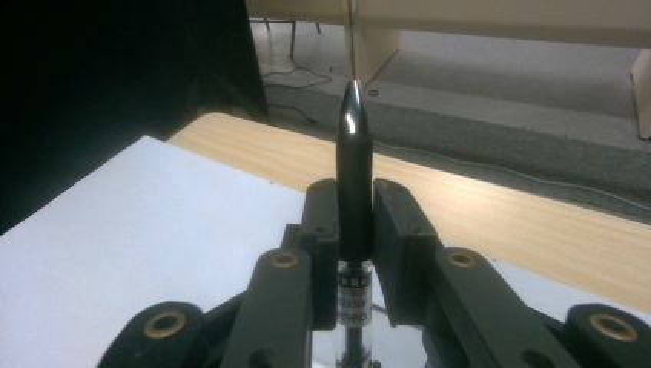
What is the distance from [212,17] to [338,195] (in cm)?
127.3

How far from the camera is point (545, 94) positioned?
1.557m

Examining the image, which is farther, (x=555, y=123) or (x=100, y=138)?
(x=555, y=123)

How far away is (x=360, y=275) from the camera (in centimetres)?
8.6

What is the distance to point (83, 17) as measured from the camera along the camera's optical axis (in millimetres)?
896

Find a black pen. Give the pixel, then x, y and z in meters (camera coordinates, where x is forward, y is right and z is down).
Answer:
(353, 154), at (0.087, 0.007, -0.008)

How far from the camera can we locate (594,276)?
24.3cm

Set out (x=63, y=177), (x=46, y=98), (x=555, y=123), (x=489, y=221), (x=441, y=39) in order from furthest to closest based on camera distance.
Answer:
(x=441, y=39) → (x=555, y=123) → (x=63, y=177) → (x=46, y=98) → (x=489, y=221)

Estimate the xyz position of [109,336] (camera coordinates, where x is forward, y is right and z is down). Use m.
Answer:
(0.231, -0.150, 0.107)

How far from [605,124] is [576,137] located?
16.1cm

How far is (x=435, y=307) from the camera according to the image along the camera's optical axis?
0.066 m

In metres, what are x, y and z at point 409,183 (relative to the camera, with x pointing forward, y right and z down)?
(0.334, 0.084, -0.001)

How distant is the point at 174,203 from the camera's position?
0.318 meters

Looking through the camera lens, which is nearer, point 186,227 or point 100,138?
point 186,227

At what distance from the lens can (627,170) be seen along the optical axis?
118.7 cm

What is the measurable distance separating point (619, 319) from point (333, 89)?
1.759 meters

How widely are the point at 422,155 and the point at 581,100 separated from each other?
2.704 ft

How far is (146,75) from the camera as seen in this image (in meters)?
1.117
